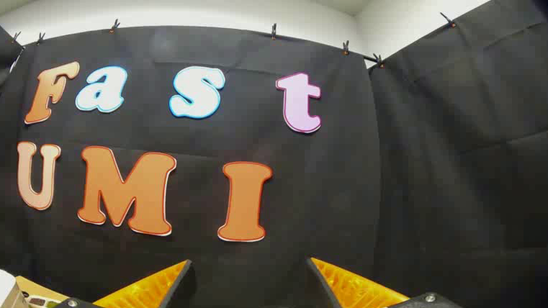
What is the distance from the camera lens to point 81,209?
583mm

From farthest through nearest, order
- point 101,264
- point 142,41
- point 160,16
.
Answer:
point 160,16
point 142,41
point 101,264

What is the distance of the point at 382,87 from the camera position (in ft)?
3.627

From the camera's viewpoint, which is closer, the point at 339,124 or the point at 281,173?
the point at 281,173

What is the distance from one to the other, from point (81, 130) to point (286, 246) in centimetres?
89.1

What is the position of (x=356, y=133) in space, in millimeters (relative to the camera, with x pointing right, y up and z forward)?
(359, 101, 954)

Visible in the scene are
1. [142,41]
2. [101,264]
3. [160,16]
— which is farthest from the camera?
[160,16]

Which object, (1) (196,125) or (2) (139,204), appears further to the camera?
(1) (196,125)

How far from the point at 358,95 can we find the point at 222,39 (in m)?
0.701

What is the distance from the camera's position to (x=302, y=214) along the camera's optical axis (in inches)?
30.90

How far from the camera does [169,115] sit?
755 millimetres

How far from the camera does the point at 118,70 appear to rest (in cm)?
71.9

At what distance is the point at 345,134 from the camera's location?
0.932m

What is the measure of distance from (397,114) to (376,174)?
13.49 inches

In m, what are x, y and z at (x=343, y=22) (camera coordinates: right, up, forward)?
(0.683, 1.371, 1.755)

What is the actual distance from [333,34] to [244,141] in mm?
1474

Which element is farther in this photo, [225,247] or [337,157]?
[337,157]

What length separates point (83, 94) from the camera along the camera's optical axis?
0.649 meters

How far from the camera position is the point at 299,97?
0.912 meters

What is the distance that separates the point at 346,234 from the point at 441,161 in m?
0.483

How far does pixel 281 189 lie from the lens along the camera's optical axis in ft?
2.593

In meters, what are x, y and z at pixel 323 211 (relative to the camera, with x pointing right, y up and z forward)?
(0.184, -0.236, 0.805)

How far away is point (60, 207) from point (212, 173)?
619 mm
